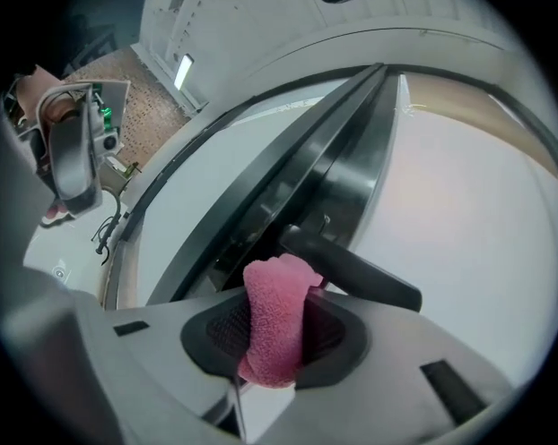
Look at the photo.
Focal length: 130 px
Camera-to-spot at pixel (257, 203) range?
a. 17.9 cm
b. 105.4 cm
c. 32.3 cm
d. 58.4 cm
a.
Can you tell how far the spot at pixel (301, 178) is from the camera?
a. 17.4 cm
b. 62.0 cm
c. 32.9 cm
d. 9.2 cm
a.
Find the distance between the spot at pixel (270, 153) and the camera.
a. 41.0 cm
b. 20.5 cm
b.
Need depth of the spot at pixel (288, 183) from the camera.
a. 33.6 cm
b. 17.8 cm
b.
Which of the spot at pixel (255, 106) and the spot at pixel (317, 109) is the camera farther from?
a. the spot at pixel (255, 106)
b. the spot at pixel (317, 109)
a.
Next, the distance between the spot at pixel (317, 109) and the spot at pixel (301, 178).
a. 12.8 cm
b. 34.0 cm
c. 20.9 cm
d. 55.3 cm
c.
